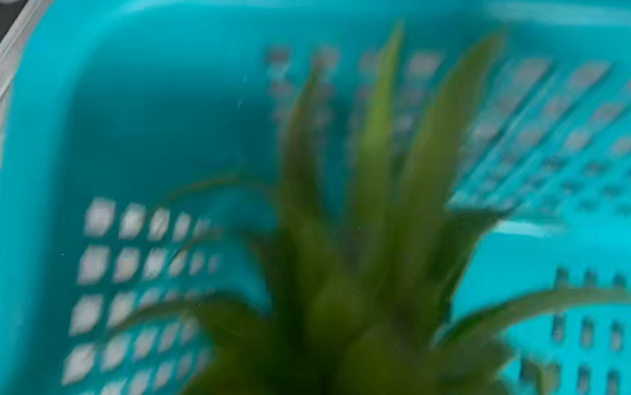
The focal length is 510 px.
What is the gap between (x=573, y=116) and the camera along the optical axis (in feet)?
0.424

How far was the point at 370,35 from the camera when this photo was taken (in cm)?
9.9

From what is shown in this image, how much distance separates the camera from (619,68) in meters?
0.110

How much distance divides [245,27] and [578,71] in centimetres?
6.7

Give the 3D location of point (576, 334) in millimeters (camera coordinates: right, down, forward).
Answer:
(89, 45, 197)

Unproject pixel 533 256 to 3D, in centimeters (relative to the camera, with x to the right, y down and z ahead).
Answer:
(7.5, 2.0, 19.7)

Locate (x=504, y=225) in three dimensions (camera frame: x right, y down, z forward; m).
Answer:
(0.065, 0.009, 0.197)

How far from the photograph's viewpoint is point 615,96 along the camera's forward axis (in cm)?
12.0

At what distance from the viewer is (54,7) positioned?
90 millimetres

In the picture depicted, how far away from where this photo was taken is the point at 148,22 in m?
0.094

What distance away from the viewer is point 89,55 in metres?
0.091

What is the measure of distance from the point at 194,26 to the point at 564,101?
0.268ft

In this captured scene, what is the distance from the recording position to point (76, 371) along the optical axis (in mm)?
108

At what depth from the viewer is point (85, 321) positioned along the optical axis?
10.8 centimetres

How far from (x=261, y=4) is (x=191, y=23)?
1.5 cm
